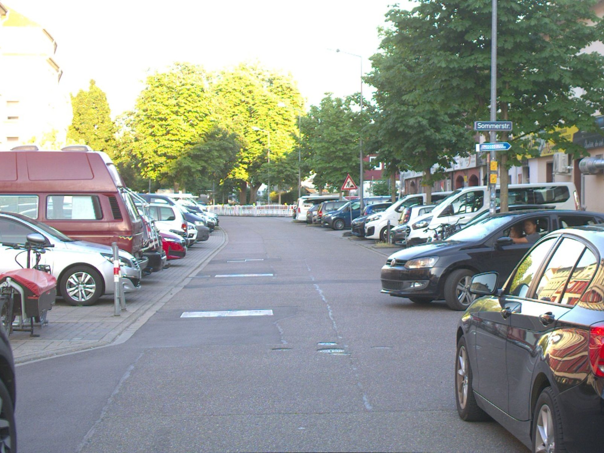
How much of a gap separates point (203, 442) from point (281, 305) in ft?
36.3

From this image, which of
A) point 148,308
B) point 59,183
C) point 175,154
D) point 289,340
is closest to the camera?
point 289,340

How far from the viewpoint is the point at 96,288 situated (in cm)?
1977

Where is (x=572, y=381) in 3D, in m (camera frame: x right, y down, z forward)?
(1.23, 0.70, 5.85)

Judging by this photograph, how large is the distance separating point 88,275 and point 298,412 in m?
10.8

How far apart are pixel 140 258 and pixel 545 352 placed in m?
15.0

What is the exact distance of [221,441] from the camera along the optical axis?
8.35 m

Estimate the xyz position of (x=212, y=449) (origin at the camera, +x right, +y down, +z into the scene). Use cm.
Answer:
(-55, 137, 801)

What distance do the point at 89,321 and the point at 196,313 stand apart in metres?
1.96

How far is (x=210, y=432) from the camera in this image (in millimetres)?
8705

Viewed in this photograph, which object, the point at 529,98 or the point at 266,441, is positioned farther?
the point at 529,98

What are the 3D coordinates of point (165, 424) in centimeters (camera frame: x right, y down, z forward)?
(-95, 137, 903)

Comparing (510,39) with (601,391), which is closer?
(601,391)

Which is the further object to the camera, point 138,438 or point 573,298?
point 138,438

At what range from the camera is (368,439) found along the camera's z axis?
8.52 m

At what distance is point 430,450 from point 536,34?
2288 cm

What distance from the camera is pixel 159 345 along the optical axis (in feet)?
46.5

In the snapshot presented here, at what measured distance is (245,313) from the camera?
59.9 feet

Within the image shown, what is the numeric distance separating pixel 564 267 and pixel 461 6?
77.0ft

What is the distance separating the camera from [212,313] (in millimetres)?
18458

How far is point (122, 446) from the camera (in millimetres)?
8207

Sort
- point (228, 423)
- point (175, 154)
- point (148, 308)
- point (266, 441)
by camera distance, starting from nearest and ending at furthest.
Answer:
point (266, 441) < point (228, 423) < point (148, 308) < point (175, 154)

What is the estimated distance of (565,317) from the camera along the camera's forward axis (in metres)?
6.07
